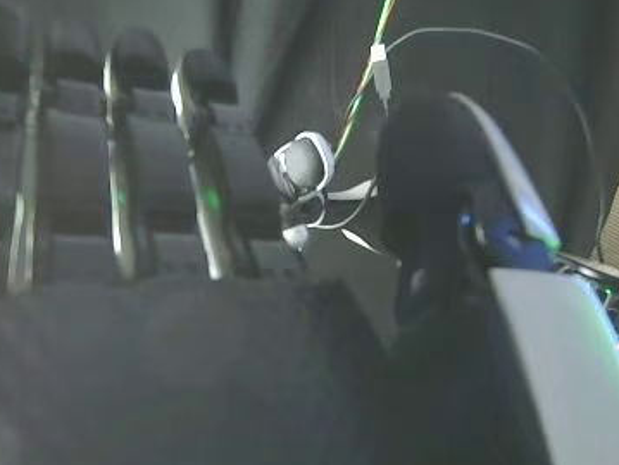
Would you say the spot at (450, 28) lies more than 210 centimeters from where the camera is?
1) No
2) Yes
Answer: 1)
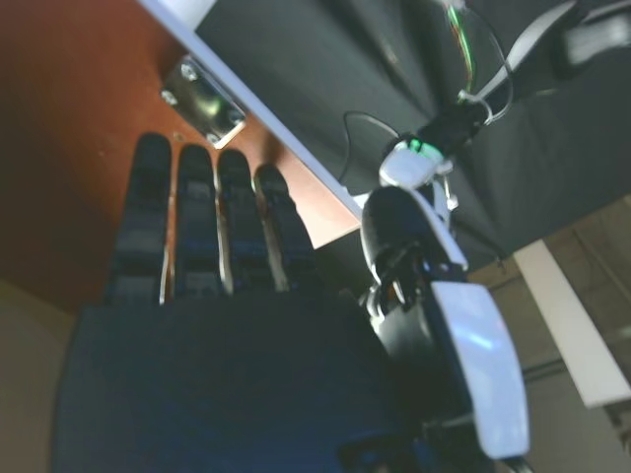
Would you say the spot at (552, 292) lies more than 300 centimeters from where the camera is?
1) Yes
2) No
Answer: 2)
